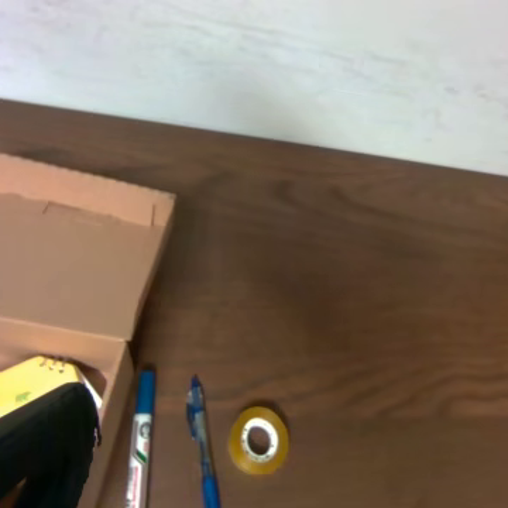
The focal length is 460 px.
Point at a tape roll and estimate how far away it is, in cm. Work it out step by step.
Location: (254, 463)
Opposite edges: (258, 407), (258, 473)
Size in pixels = 473 - 407 = 66 px
Physical size: about 5.7 cm
Distance from the camera = focal length * physical size / size in pixels = 460 * 5.7 / 66 = 39.7 cm
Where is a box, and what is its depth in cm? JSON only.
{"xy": [16, 242], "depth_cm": 38.0}
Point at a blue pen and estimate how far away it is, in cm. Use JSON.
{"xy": [195, 395], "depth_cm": 43.0}
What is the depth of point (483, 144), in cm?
64.2
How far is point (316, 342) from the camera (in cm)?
49.2
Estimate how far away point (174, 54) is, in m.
0.496
